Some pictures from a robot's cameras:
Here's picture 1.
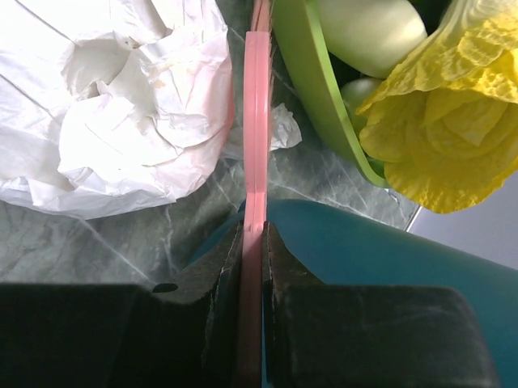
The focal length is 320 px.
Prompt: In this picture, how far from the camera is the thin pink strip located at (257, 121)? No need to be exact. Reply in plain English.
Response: The camera is 5 inches from the thin pink strip located at (257, 121).

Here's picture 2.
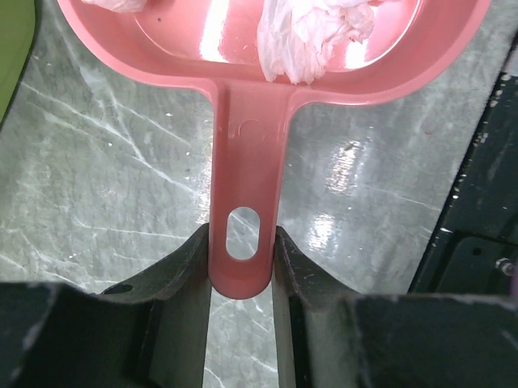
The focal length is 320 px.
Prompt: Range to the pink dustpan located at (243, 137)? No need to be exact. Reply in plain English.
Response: Estimated at 5 inches.

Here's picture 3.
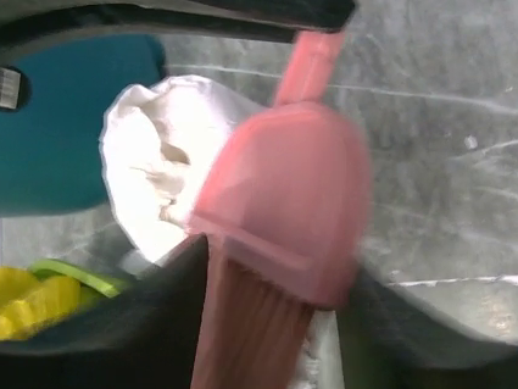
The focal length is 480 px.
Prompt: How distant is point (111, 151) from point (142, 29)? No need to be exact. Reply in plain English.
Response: Close to 6 inches.

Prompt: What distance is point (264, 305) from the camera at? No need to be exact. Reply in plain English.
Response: Its depth is about 5 inches.

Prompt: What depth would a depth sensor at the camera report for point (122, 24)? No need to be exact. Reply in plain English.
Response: Its depth is about 6 inches.

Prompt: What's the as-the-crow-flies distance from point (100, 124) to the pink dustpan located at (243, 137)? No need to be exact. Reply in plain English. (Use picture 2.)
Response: The distance is about 6 inches.

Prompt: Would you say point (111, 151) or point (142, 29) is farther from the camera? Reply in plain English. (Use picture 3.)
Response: I'd go with point (111, 151).

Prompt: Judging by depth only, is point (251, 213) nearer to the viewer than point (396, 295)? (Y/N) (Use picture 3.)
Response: N.

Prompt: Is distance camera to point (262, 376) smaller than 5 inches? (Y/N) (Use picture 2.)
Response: N.

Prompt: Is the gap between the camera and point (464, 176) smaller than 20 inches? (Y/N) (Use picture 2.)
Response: Y.

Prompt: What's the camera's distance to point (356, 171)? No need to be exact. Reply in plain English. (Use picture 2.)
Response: Around 9 inches.

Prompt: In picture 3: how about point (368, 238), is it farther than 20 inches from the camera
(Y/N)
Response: N.

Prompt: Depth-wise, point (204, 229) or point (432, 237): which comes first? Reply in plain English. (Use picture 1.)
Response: Point (204, 229) is closest.

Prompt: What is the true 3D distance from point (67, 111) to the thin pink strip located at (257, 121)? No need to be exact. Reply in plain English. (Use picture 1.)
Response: Looks like 3 inches.

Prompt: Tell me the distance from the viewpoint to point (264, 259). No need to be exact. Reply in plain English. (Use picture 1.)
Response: It's roughly 4 inches from the lens.

